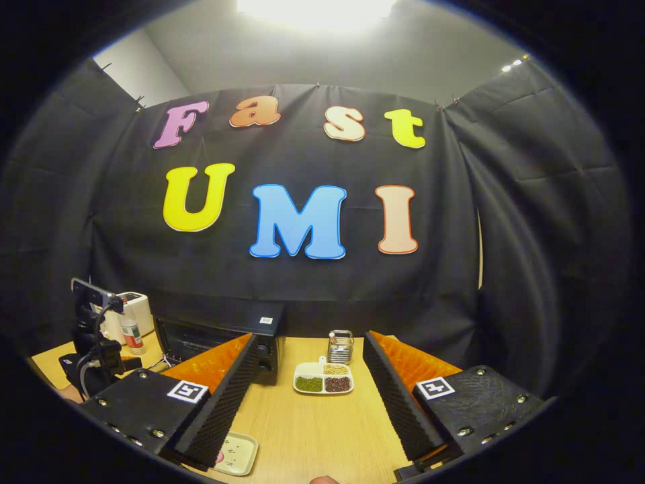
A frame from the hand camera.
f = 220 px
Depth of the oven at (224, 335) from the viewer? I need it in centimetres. about 41.5 centimetres
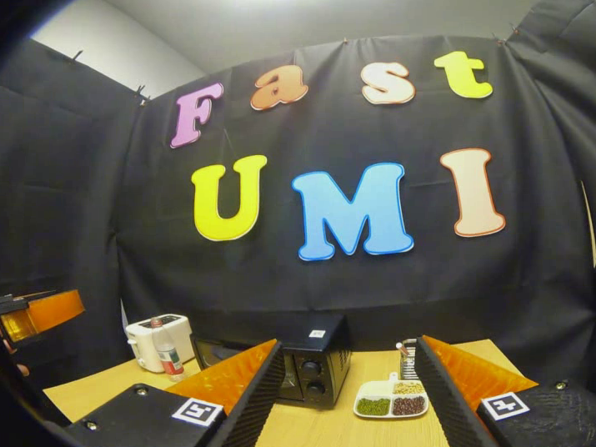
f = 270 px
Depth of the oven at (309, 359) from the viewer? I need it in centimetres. about 45.5 centimetres
